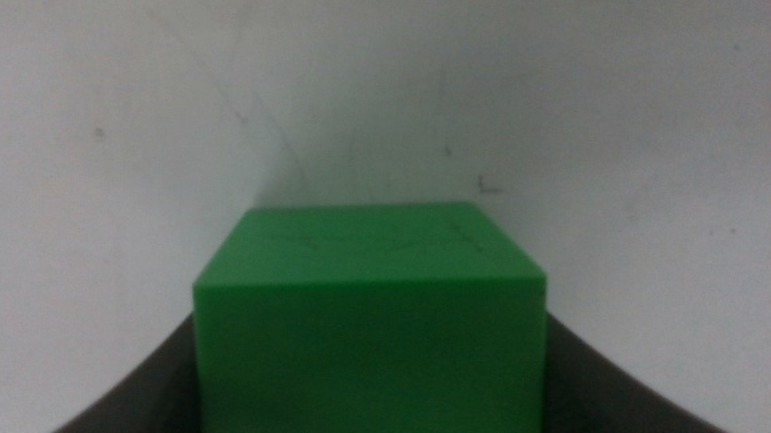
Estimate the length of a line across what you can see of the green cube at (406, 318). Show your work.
True size ≈ 5.3 cm
Endpoints: (195, 318), (544, 318)
Size in pixels = 544 - 195 = 349 px
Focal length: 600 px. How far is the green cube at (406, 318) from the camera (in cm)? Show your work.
Distance from the camera = focal length · true size / size in pixels = 600 · 5.3 / 349 = 9.1 cm
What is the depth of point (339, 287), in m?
0.090
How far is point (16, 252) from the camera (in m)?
0.136
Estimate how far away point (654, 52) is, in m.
0.125
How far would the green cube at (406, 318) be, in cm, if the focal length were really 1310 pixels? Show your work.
Distance from the camera = focal length · true size / size in pixels = 1310 · 5.3 / 349 = 19.9 cm
